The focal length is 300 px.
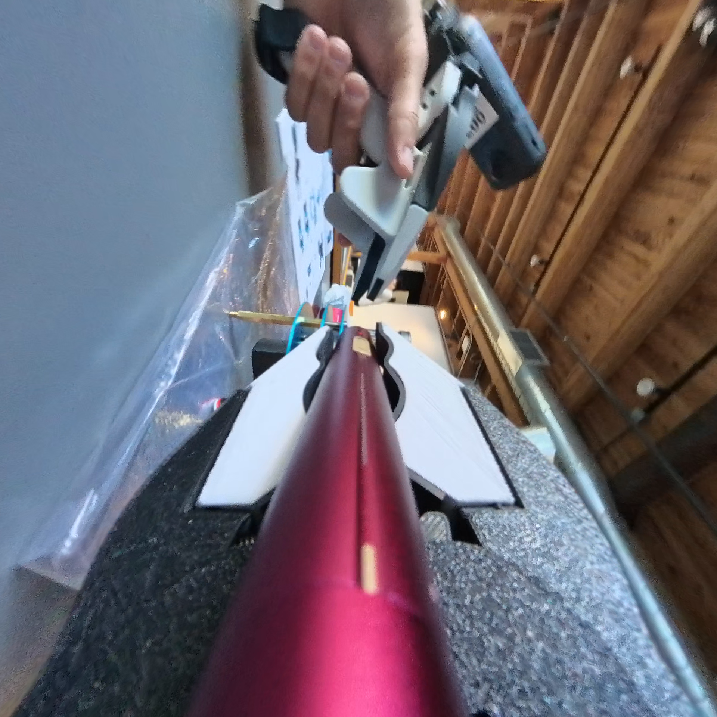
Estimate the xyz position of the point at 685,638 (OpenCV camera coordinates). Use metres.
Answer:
(1.913, 1.637, 1.762)

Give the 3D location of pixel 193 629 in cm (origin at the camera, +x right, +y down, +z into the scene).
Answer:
(-2.4, 3.9, 4.3)

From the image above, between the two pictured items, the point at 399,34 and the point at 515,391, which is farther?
the point at 515,391

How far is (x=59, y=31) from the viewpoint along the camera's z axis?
0.256 feet

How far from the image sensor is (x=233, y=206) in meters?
0.189

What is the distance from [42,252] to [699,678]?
3050mm

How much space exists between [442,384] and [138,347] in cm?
11.4

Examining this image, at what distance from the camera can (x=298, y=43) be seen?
0.563 ft

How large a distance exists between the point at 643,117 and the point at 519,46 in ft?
11.456

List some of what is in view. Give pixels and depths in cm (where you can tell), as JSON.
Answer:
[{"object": "printed sheet", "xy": [310, 209]}, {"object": "screwdriver", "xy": [349, 524], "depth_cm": 4.6}]

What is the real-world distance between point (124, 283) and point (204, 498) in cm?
8.6

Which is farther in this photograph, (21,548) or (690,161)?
(690,161)

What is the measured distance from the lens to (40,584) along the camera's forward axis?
8.5cm

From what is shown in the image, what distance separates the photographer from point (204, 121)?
14.8cm

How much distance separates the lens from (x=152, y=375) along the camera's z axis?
0.124 meters

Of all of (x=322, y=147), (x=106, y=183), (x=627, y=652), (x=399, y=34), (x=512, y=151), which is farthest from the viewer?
(x=512, y=151)

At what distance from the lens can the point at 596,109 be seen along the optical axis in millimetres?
3477

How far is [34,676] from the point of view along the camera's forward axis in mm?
86
